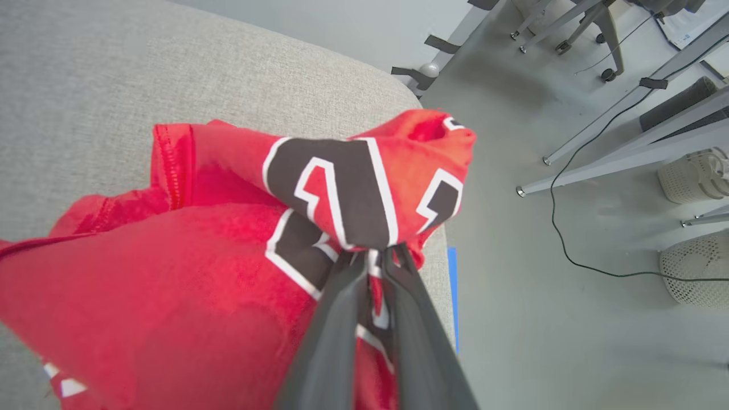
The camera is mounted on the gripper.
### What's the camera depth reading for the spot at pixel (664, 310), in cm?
~108.7 cm

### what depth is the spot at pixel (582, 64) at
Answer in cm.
~143.1 cm

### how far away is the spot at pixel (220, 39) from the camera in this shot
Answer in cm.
~25.4 cm

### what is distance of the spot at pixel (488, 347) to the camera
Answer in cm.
~76.7 cm

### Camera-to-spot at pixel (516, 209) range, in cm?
~96.0 cm

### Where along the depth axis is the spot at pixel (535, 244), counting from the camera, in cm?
~94.4 cm

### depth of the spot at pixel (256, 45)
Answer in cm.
~26.9 cm

